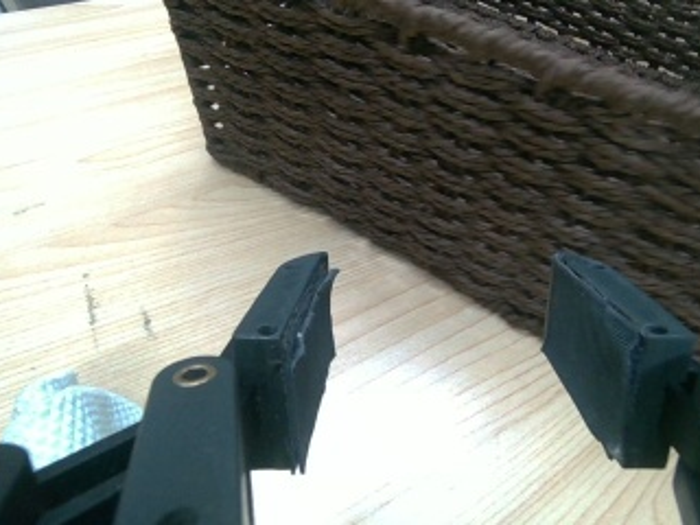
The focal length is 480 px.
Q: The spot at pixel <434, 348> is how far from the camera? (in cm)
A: It's 21.1 centimeters away.
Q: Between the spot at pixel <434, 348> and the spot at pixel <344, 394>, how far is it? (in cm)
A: I get 4.5 centimeters.
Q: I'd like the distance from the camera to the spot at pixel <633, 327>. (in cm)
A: 7.0 centimeters, roughly.
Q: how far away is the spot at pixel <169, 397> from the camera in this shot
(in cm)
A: Somewhere near 6.5 centimeters.
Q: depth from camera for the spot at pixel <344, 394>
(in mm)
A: 198 millimeters from the camera.
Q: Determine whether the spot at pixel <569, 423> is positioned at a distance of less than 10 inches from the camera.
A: Yes.
